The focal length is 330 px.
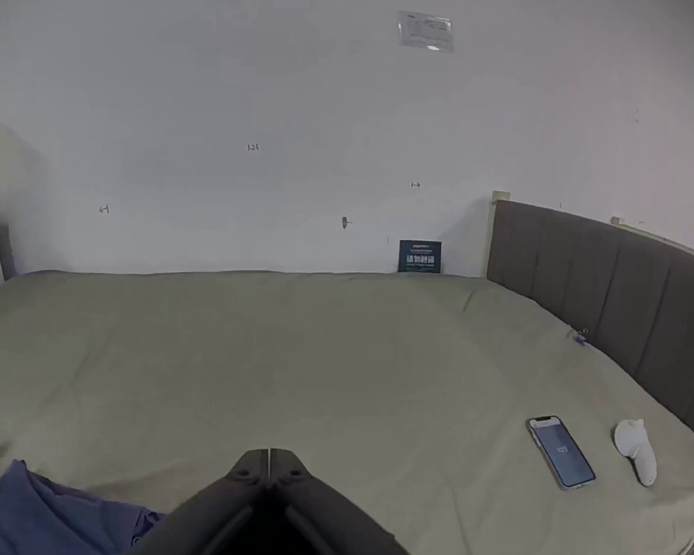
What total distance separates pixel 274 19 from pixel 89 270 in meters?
1.299

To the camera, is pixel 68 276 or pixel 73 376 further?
pixel 68 276

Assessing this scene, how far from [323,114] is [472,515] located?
4.018ft

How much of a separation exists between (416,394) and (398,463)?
161 mm

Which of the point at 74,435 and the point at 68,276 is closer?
the point at 74,435

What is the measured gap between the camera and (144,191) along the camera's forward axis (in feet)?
3.650

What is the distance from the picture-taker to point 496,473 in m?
0.378

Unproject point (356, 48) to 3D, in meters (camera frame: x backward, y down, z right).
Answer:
(-1.089, -0.862, 0.080)

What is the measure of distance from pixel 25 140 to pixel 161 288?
41.87 inches

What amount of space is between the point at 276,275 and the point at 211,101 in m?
0.702

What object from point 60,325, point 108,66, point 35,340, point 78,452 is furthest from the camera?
point 108,66

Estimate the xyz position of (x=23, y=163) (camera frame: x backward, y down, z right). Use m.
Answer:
(-0.955, -0.579, -1.412)

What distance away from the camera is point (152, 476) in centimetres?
30.6

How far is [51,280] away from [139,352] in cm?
85.8

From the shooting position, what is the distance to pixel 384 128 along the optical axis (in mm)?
1192

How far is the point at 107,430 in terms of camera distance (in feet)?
1.160

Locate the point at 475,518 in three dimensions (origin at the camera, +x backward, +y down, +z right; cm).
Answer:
(-31.1, 27.2, 16.8)

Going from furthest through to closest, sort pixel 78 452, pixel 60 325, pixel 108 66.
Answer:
pixel 108 66 > pixel 60 325 > pixel 78 452

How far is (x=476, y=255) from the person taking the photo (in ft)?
4.537

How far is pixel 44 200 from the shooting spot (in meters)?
1.027

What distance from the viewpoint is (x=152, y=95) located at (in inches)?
39.83

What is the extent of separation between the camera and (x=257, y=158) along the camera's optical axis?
1.154m

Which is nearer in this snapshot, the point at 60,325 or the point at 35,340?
the point at 35,340
